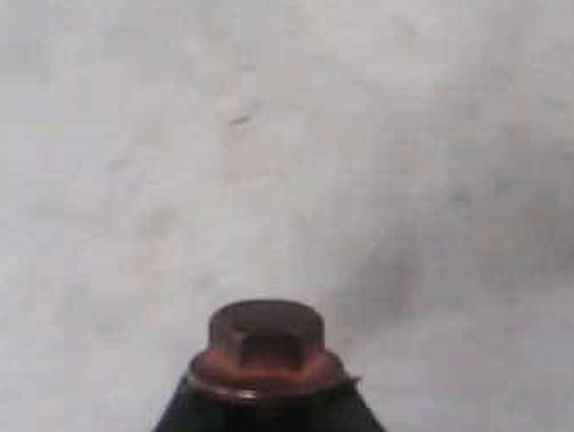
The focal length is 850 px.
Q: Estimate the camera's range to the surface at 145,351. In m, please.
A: Somewhere near 0.163 m.
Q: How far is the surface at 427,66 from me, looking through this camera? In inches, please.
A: Depth: 6.1 in.
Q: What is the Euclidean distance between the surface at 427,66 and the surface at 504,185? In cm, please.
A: Estimated: 2.6 cm.
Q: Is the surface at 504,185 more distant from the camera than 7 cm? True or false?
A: true
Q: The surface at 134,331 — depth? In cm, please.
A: That's 16.3 cm.
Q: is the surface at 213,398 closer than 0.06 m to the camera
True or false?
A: false
